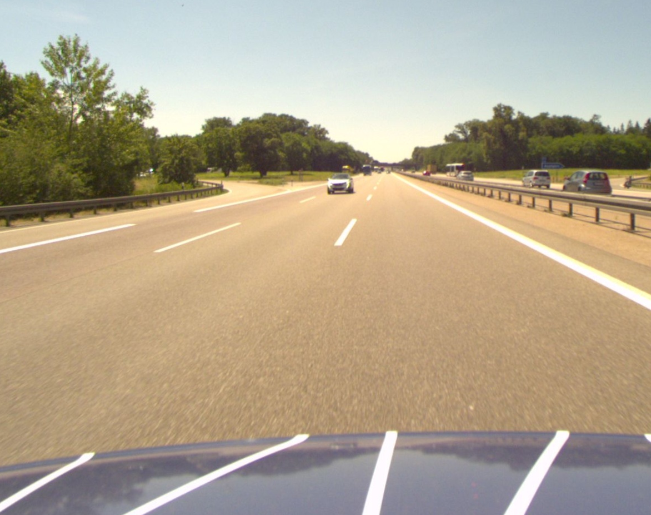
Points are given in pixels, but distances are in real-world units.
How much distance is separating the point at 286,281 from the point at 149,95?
238 ft

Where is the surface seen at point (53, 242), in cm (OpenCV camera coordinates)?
(-723, -55, 1505)

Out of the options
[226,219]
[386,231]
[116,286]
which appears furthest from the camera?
[226,219]

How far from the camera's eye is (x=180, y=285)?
8.31m

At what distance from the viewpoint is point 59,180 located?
26.1m

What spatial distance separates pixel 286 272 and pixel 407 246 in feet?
10.8

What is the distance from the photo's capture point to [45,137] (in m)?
25.9

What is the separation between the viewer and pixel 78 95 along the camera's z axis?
32.6m

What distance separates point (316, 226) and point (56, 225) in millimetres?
11212

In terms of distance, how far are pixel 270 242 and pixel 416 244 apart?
3665 mm

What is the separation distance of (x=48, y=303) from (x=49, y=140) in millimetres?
22640

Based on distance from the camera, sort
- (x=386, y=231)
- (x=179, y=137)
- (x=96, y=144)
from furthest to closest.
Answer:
1. (x=179, y=137)
2. (x=96, y=144)
3. (x=386, y=231)

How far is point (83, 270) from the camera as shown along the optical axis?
1028 cm

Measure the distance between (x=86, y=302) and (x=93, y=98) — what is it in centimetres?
2657

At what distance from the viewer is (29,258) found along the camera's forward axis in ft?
40.5

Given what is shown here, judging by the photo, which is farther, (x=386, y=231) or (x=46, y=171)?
(x=46, y=171)

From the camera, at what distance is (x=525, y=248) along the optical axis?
33.8 ft

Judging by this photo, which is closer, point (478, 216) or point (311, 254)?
point (311, 254)

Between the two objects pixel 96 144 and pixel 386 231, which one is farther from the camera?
pixel 96 144

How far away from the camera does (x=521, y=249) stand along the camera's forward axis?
972 centimetres

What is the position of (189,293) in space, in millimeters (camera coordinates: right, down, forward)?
(-1880, 458, 7808)

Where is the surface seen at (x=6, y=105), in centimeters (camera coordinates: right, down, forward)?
(-3161, -1572, 5415)

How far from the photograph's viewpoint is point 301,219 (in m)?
18.5
